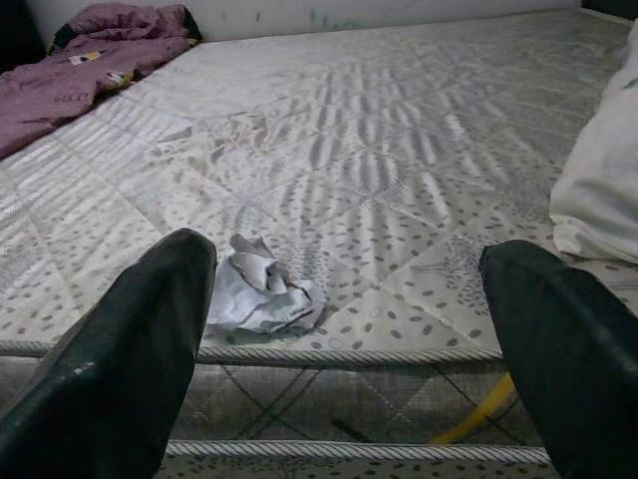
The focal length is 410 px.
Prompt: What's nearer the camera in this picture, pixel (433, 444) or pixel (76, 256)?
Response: pixel (433, 444)

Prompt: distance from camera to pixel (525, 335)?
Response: 0.082 m

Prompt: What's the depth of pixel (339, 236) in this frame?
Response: 0.393 m

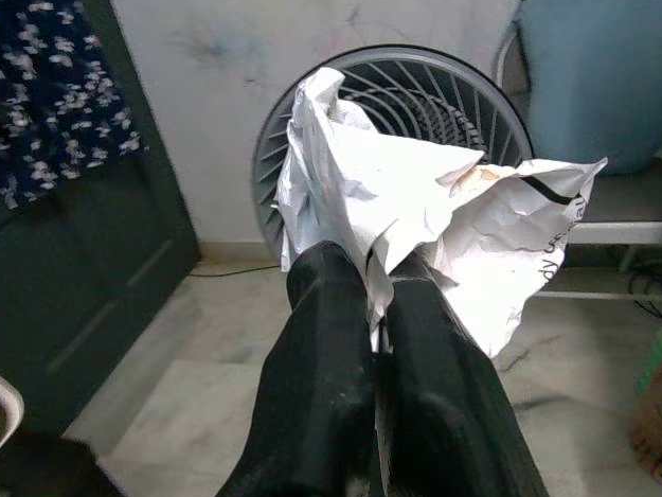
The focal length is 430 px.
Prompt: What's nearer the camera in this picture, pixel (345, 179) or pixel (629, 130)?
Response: pixel (345, 179)

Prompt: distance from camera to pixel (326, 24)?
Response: 1.085 m

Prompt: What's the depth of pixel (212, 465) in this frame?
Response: 0.910 m

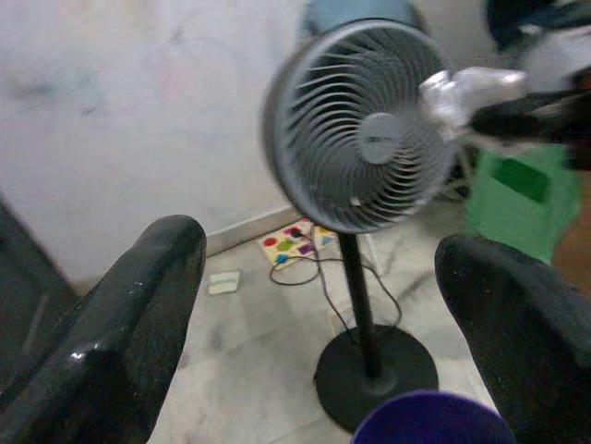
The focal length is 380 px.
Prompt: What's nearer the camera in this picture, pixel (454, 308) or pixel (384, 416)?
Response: pixel (454, 308)

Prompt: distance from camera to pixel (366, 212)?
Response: 0.507 m

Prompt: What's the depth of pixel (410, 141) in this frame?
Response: 0.484 m

